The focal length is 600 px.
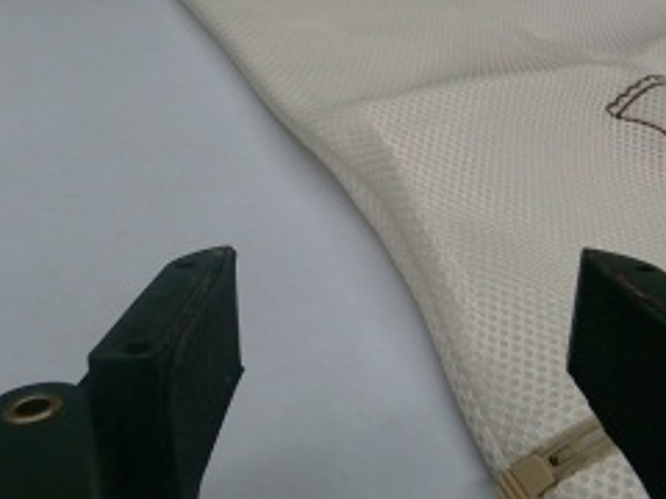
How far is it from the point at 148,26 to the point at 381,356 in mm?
270

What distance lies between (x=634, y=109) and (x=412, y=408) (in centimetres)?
22.3

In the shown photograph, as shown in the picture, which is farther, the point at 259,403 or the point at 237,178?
the point at 237,178

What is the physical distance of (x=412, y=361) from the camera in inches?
8.44

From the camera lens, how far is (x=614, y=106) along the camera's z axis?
0.32 meters

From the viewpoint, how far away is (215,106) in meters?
0.32

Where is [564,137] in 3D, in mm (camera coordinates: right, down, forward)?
(118, -57, 305)

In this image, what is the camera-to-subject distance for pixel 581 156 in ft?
0.98

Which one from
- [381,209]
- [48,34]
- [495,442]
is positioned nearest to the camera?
[495,442]

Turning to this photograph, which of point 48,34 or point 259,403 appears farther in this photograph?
point 48,34

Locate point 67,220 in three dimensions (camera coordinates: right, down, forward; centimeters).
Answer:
(-10.8, -1.2, 24.9)

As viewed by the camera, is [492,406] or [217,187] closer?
[492,406]

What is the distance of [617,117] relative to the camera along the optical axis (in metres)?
0.32

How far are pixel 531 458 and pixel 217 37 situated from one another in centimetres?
29.6

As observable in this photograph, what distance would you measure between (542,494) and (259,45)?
0.28m

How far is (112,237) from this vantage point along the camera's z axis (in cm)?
24.5

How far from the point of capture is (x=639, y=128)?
12.34 inches

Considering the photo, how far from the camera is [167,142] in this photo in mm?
292

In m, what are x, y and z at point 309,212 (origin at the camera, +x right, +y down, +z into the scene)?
(-0.010, -0.016, 0.266)

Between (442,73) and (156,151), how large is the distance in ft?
0.57

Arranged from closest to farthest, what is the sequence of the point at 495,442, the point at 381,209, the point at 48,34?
the point at 495,442 < the point at 381,209 < the point at 48,34

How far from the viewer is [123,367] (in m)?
0.07

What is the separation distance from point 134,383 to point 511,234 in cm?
20.9
